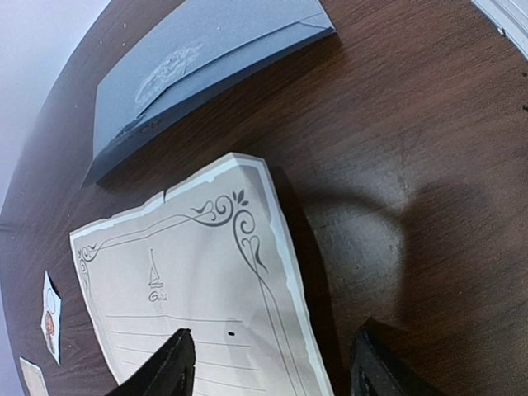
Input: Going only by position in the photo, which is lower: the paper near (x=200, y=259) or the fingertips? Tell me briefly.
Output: In the photo, the fingertips appear lower than the paper near (x=200, y=259).
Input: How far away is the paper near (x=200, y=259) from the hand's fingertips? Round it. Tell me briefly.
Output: Close to 0.05 m.
